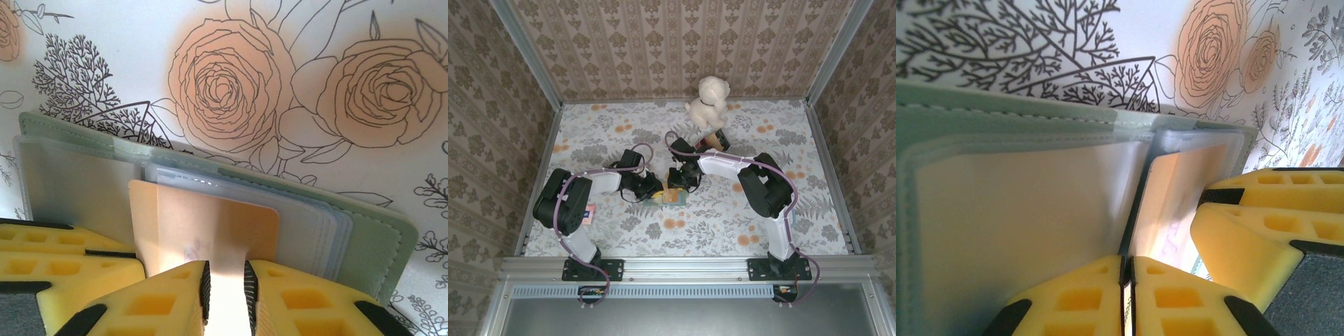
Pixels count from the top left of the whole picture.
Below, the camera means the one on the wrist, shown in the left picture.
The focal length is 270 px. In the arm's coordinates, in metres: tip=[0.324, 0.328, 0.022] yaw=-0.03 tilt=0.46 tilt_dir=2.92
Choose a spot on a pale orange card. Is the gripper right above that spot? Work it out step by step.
Pale orange card: pixel (211, 218)
Spot straight below the gripper: (231, 269)
Gap right in the image ≈ -0.007 m
Gap up in the image ≈ 0.019 m
Image right, in the arm's axes = (cos(yaw), sin(yaw)) = (cos(-0.03), sin(-0.03)) = (1.000, -0.030)
Image up, in the arm's axes = (-sin(yaw), cos(yaw)) = (0.030, 1.000)
Move = gap right · image right + gap up · image up = -0.007 · (1.000, -0.030) + 0.019 · (0.030, 1.000) = (-0.006, 0.019) m
Target = tip + move = (0.324, 0.328) + (-0.006, 0.019) = (0.318, 0.347) m
Distance to move = √((-0.006)² + 0.019²) = 0.01992 m
Lined up (within 0.02 m)? 0.01992 < 0.02, so yes
